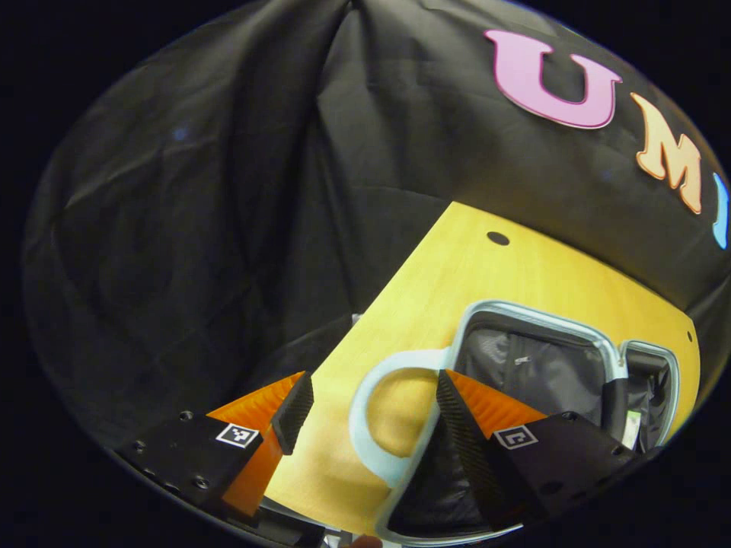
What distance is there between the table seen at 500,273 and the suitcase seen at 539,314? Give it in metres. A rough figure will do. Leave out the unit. 0.17
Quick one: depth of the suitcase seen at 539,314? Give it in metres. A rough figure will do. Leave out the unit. 0.22
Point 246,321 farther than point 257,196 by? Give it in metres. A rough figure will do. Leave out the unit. 0.09
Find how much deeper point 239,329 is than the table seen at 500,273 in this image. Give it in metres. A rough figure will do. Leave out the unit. 0.15
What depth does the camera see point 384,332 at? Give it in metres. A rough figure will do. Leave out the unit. 0.27
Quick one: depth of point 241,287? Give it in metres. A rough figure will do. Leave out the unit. 0.49
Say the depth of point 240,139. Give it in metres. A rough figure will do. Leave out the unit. 0.34
